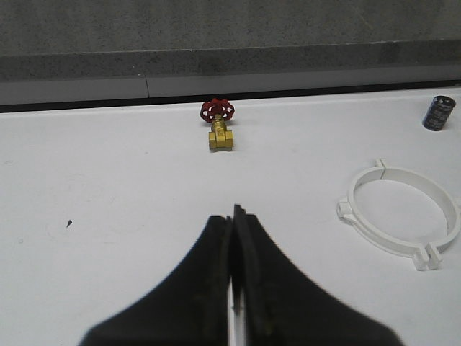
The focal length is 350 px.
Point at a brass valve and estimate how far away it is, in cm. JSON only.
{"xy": [217, 112], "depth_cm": 53.0}
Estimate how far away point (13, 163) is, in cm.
48.3
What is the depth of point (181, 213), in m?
0.426
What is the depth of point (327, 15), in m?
0.606
